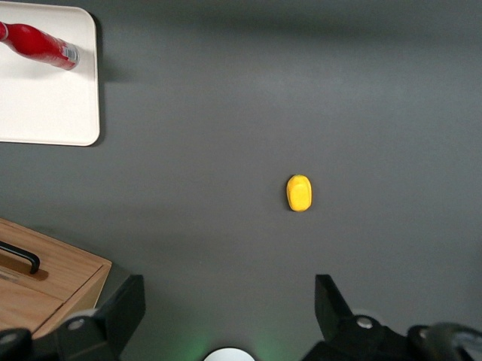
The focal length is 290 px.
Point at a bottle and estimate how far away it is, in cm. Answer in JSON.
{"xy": [28, 41], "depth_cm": 44.3}
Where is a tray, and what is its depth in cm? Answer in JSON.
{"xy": [49, 103], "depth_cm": 59.1}
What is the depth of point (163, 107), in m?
0.60
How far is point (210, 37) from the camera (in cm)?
57.8
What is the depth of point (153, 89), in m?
0.59
